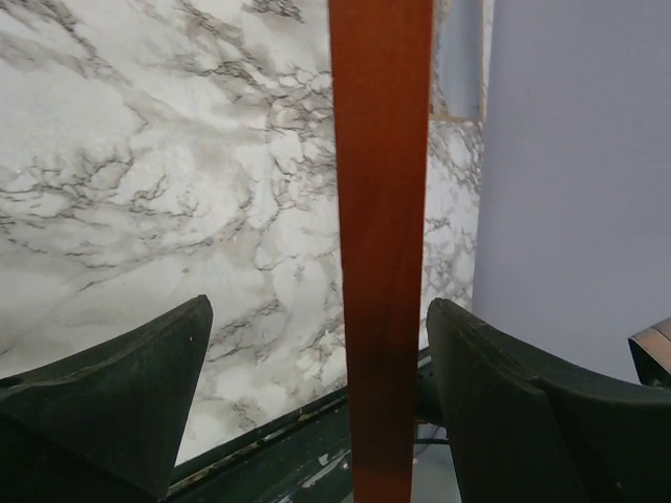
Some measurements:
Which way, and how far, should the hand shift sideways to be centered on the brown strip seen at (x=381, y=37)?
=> 0.5 inches to the right.
